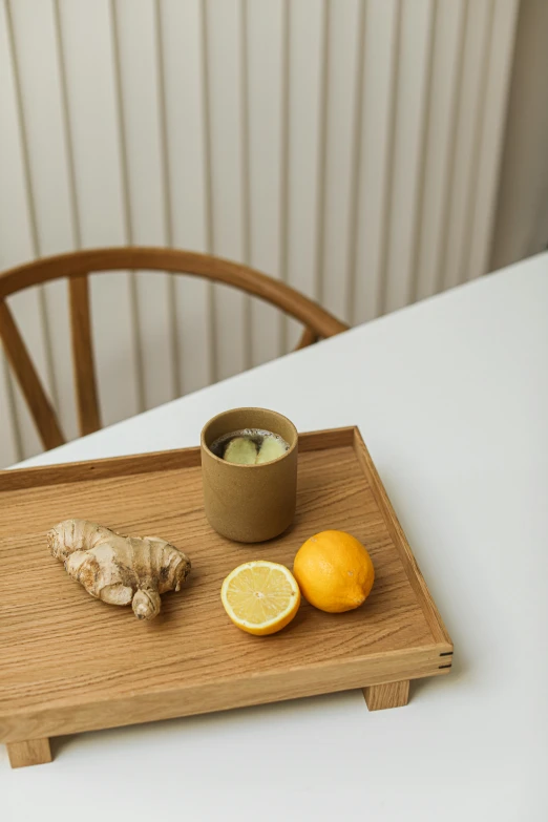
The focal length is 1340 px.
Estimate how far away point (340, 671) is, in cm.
95.7
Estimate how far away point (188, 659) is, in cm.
97.0
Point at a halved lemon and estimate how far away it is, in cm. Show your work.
Position in the image: (260, 596)
Endpoints: (220, 589), (298, 605)
Apparent span = sqrt((298 - 220)^2 + (605 - 589)^2) = 80 px
Actual span: about 5.9 cm
Distance from the camera = focal length * actual span / apparent span = 1340 * 5.9 / 80 = 98.8 cm
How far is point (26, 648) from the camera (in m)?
0.981
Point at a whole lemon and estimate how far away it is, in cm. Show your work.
Position in the image: (334, 571)
Endpoints: (311, 536), (357, 607)
Apparent span = sqrt((357 - 311)^2 + (607 - 536)^2) = 85 px
Actual span: about 6.3 cm
Distance from the camera = focal length * actual span / apparent span = 1340 * 6.3 / 85 = 99.3 cm
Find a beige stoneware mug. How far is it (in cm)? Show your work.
Position in the image: (249, 484)
Endpoints: (248, 408), (251, 542)
Apparent span = sqrt((251 - 248)^2 + (542 - 408)^2) = 134 px
Actual span: about 10.6 cm
Distance from the camera = focal length * actual span / apparent span = 1340 * 10.6 / 134 = 106.0 cm
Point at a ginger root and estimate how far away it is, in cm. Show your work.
Position in the image: (119, 565)
Endpoints: (47, 538), (180, 587)
Apparent span = sqrt((180 - 47)^2 + (587 - 538)^2) = 142 px
Actual span: about 10.7 cm
Distance from the camera = focal length * actual span / apparent span = 1340 * 10.7 / 142 = 101.0 cm
